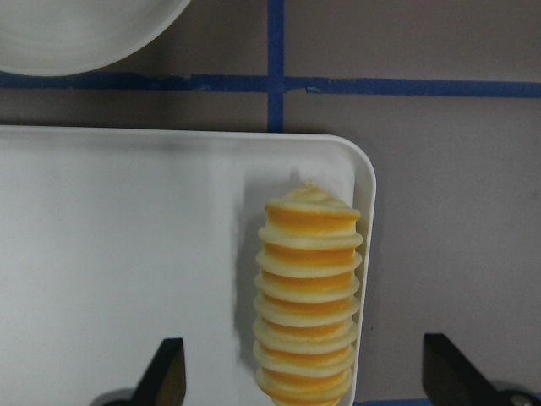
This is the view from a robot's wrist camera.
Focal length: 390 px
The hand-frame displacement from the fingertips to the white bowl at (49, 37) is 14 centimetres to the left, 14 centimetres up and 8 centimetres forward.
